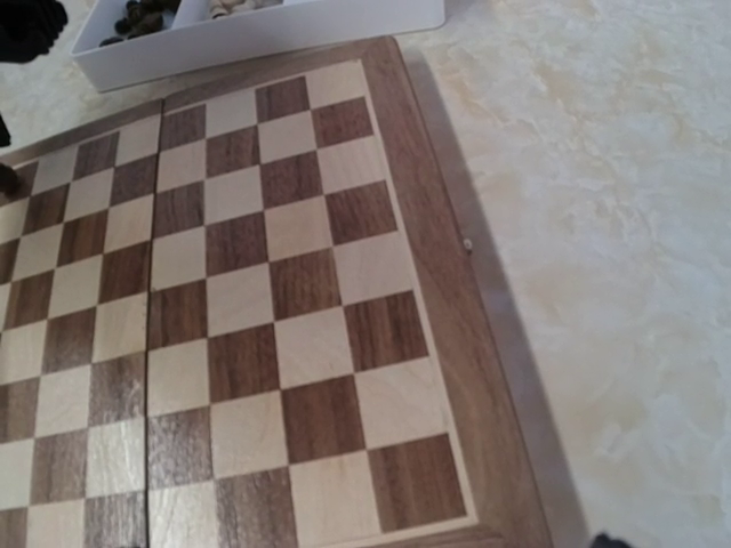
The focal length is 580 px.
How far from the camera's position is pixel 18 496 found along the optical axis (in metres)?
0.221

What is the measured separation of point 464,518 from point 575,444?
5.9cm

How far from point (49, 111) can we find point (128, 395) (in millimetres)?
283

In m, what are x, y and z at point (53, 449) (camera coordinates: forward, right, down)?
(0.229, -0.133, 0.076)

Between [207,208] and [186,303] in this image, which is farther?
[207,208]

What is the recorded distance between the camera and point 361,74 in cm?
31.3

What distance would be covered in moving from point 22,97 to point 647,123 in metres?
0.460

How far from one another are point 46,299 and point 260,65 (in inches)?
8.12

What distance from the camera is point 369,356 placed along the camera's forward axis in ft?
0.739

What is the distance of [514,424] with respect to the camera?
201 mm

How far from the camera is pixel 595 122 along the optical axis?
0.297 m

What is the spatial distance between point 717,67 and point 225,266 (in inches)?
11.84

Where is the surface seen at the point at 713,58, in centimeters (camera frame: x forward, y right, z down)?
(30.6, 21.3, -13.0)

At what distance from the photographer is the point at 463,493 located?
192 millimetres

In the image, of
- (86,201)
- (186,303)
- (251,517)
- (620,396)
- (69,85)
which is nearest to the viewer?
(251,517)

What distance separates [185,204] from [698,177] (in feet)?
0.852

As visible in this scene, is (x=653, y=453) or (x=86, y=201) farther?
(x=86, y=201)

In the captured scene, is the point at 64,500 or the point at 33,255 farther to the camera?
the point at 33,255

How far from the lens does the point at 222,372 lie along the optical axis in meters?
0.233

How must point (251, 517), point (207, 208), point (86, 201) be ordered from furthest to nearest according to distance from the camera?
1. point (86, 201)
2. point (207, 208)
3. point (251, 517)

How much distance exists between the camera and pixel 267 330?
24.0 centimetres

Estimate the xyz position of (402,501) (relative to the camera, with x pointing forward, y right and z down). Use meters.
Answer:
(0.194, 0.015, 0.079)

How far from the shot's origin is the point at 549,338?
0.788 ft
